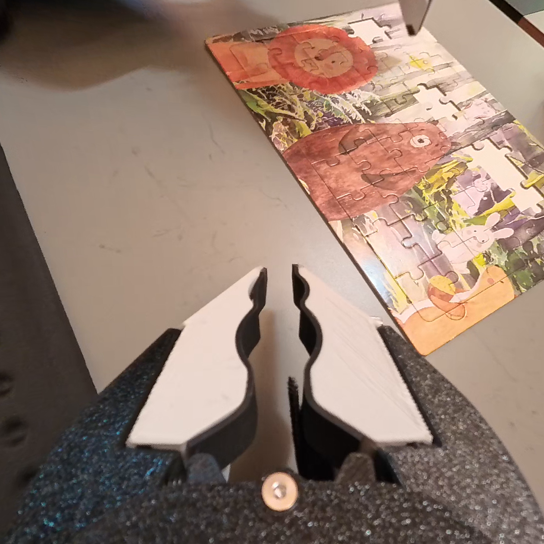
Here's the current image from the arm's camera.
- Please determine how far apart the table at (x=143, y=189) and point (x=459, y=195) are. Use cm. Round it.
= 23
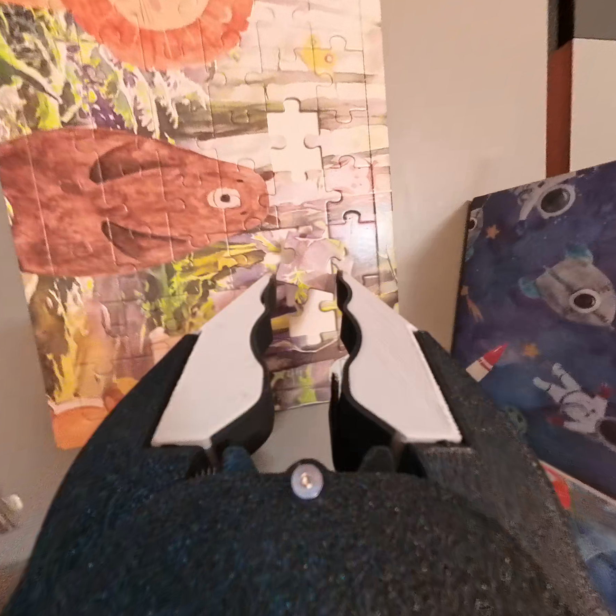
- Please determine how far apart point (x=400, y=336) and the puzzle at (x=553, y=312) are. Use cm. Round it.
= 11
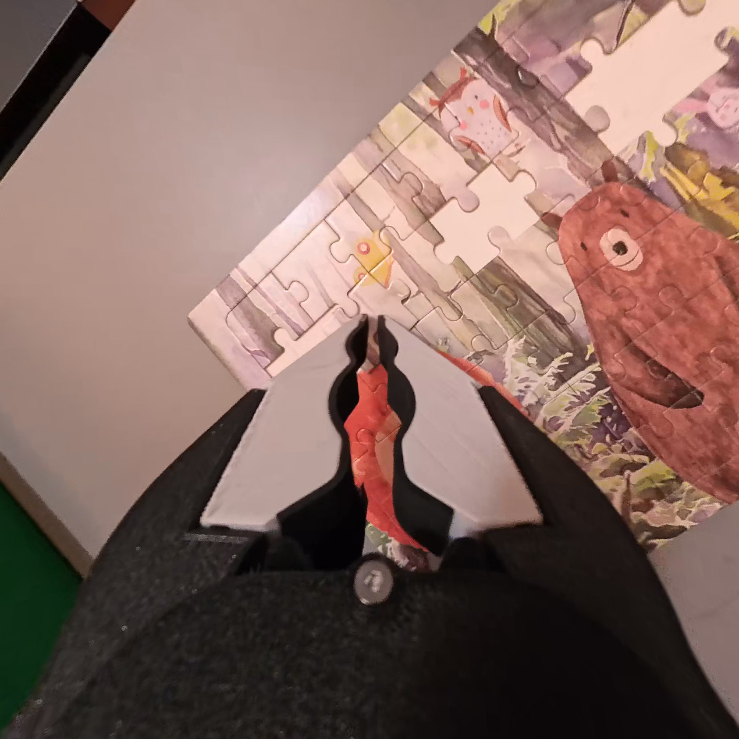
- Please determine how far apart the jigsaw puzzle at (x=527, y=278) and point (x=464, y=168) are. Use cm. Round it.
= 5
